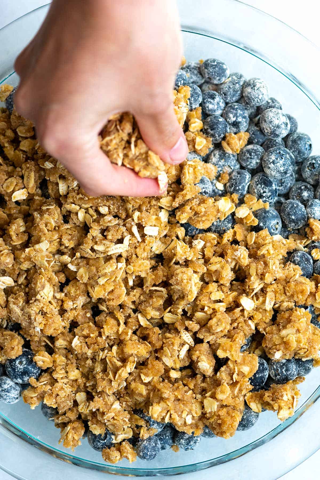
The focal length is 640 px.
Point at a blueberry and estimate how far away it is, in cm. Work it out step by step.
Position in the image: (22, 367)
Edges: (7, 375), (34, 362)
Span in pixels = sqrt((34 - 7)**2 + (375 - 362)**2) = 30 px
Physical span ~ 1.5 cm
Distance from the camera = focal length * physical span / span in pixels = 640 * 1.5 / 30 = 32.0 cm
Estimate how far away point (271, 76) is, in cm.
38.7
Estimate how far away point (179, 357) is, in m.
0.321
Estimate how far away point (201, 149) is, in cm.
34.4
